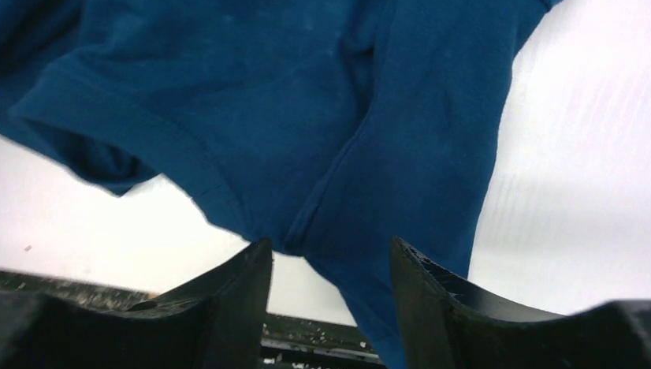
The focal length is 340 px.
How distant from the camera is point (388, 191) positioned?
0.479 feet

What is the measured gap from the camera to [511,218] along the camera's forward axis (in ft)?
0.58

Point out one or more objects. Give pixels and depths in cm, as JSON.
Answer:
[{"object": "navy cloth", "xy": [325, 137], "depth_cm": 14.2}]

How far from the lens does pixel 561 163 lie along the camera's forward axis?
16.6 cm

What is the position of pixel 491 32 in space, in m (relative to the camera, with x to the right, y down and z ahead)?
(0.062, -0.056, 0.125)

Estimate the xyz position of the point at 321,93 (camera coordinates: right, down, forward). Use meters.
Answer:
(-0.001, -0.037, 0.141)

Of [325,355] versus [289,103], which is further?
[325,355]

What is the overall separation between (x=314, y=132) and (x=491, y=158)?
7.5cm

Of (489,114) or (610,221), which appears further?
(610,221)

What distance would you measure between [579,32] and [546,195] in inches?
3.01

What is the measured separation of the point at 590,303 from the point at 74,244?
30.5cm

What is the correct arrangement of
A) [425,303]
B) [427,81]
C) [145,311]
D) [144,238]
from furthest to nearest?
[144,238] → [427,81] → [425,303] → [145,311]

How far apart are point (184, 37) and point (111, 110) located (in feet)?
0.15

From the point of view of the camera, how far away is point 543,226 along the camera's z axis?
0.18 metres

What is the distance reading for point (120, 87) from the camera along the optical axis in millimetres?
149

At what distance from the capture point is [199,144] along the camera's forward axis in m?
0.16

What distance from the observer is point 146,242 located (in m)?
0.20

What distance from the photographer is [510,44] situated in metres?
0.13
